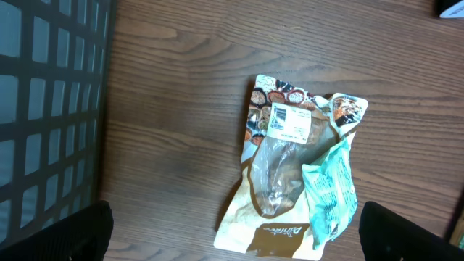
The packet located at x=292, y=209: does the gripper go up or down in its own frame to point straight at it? down
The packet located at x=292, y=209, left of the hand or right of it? right
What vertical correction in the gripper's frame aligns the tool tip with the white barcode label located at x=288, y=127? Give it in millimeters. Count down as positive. 45
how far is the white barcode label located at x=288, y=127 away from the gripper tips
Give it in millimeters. 195
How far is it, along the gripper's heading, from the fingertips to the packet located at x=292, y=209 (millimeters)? 150
